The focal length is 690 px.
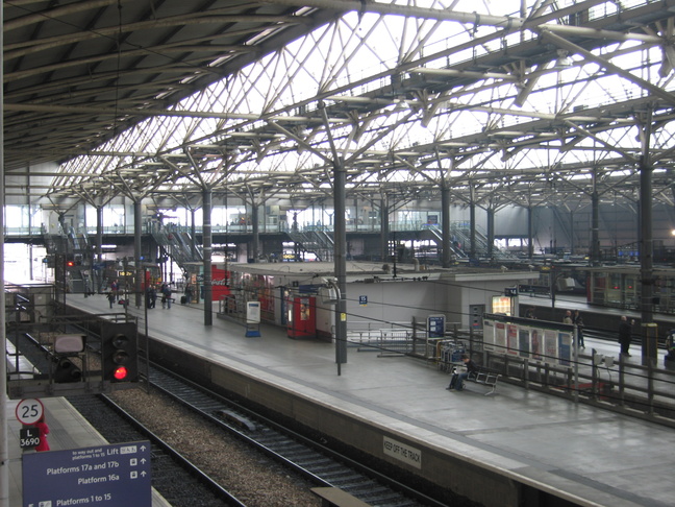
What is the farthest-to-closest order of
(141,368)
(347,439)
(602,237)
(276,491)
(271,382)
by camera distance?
1. (602,237)
2. (141,368)
3. (271,382)
4. (347,439)
5. (276,491)

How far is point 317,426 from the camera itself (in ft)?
49.3

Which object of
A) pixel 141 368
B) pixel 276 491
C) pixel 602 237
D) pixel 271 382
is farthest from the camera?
pixel 602 237

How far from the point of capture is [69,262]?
4134 centimetres

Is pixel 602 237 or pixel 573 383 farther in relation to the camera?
pixel 602 237

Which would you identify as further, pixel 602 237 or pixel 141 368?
pixel 602 237

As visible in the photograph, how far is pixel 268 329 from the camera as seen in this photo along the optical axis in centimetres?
2916

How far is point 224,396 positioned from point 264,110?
8274 mm

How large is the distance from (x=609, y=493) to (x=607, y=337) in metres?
19.5

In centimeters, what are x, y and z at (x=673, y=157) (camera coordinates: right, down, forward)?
(1553, -446, 3172)

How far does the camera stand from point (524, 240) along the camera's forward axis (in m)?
79.1

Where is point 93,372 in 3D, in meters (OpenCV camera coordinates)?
(-3.65, 1.78, 10.26)

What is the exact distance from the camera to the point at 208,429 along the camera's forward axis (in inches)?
633

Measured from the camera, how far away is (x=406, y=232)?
227 ft

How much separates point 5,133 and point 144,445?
2191cm

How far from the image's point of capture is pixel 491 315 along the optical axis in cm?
1908

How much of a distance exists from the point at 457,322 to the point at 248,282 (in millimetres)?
12080

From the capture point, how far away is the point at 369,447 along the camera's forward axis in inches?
520

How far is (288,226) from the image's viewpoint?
66750mm

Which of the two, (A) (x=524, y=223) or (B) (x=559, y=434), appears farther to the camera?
(A) (x=524, y=223)

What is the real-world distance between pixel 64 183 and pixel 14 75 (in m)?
38.6

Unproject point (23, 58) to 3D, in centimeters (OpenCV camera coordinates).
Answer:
(-711, -440, 1554)

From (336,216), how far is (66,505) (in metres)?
15.5
